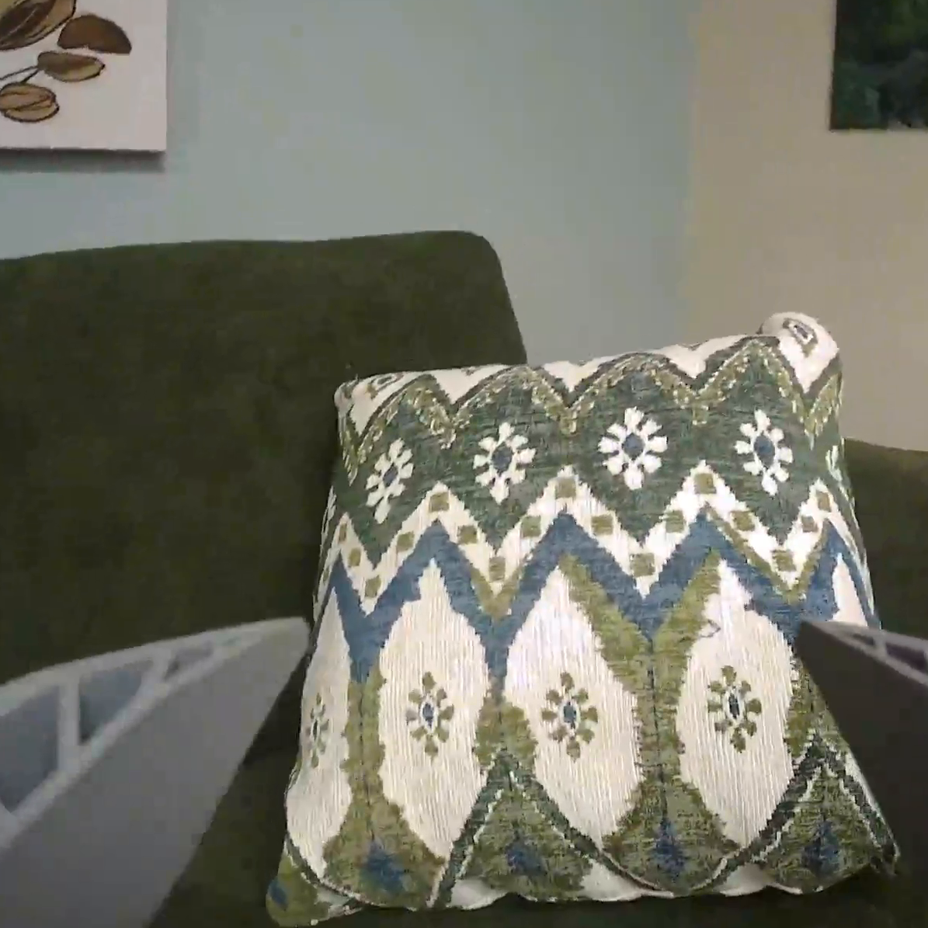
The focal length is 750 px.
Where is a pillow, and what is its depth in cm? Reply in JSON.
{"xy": [581, 622], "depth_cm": 41.2}
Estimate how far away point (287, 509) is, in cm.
63.2
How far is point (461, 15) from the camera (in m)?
1.188
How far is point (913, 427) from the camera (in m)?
1.521
